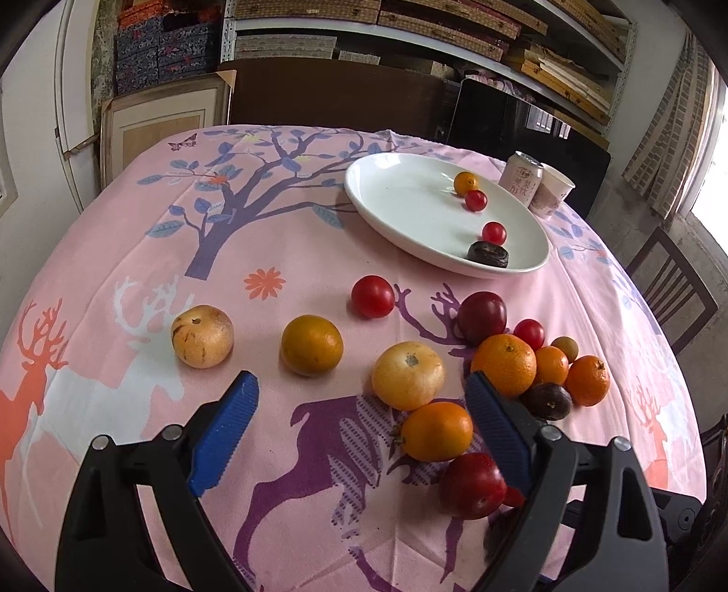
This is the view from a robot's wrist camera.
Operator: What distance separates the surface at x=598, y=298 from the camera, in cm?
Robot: 29.0 centimetres
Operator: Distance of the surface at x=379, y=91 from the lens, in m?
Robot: 0.880 metres
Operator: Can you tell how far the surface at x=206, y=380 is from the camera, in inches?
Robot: 6.0 inches
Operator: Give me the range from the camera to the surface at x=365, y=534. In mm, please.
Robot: 111 millimetres
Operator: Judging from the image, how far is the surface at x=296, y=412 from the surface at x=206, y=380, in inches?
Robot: 2.4 inches
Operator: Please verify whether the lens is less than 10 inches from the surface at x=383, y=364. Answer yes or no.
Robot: yes
